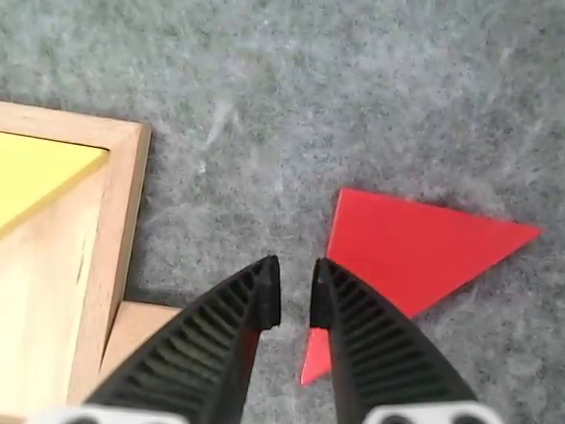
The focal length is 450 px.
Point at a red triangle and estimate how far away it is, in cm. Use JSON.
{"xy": [415, 244], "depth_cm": 15.2}
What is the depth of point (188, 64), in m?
0.167
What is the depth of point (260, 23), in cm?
16.6
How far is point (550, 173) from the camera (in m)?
0.158
